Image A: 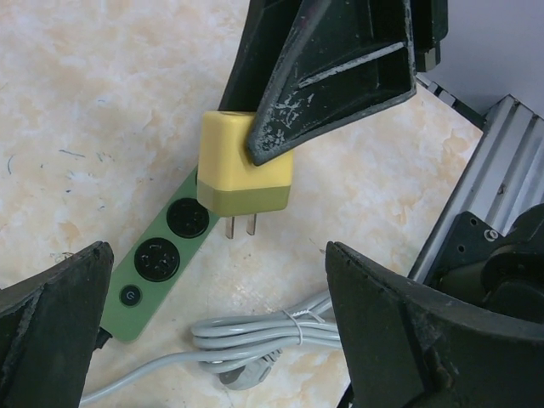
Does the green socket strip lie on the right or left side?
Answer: Left.
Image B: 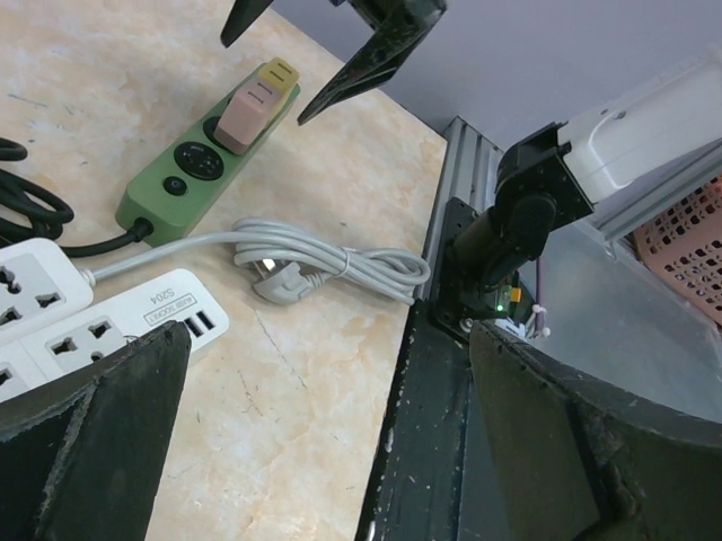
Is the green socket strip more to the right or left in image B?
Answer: Left.
